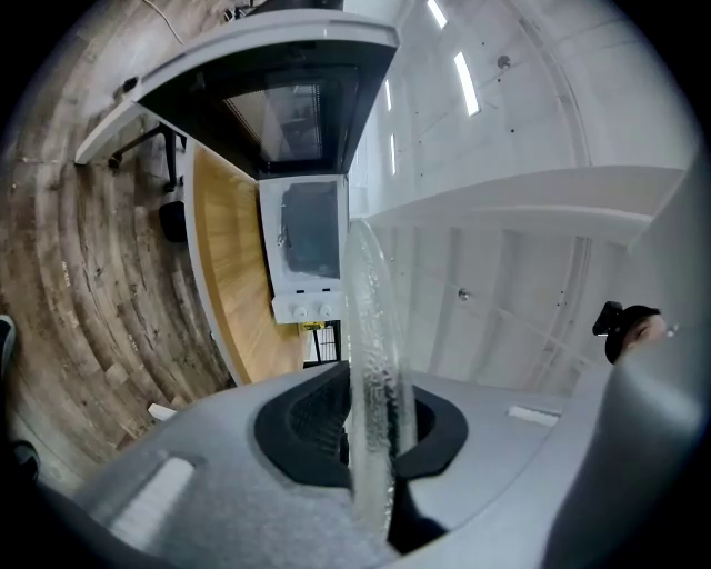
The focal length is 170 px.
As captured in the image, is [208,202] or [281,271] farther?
[281,271]

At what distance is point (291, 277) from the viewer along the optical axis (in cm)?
49.0

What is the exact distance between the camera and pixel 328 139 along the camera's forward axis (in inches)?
9.12

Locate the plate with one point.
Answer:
(372,366)

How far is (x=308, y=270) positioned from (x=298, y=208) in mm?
183

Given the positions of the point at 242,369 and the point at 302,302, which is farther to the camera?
the point at 302,302

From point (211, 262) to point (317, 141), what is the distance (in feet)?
0.909

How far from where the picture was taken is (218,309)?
0.252 metres

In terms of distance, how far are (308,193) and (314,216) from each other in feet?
0.209

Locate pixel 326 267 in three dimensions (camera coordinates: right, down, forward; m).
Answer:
(-0.092, -0.045, 0.500)

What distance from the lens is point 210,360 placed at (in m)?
1.007

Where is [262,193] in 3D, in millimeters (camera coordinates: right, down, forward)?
(-251, -237, 384)

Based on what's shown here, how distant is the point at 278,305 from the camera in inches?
18.61

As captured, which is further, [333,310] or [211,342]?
[211,342]

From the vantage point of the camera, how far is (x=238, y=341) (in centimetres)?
28.9

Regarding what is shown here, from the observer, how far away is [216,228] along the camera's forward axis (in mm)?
239

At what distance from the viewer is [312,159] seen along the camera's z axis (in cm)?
31.1

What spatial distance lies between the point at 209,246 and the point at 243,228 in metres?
0.144
